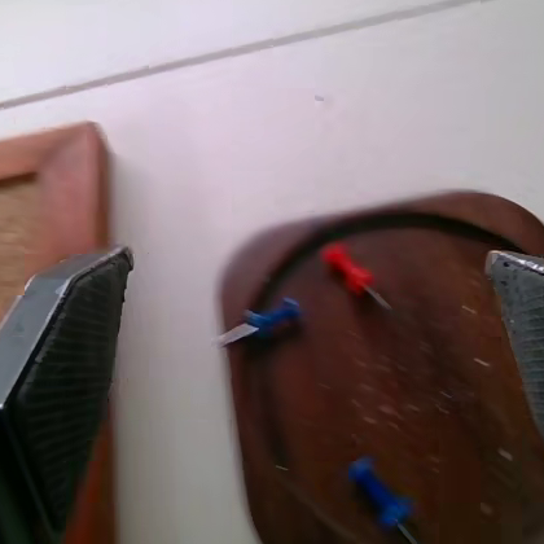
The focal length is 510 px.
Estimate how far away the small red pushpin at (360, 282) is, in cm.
14.3
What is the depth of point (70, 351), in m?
0.070
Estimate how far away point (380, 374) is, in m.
0.131
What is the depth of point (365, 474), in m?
0.120
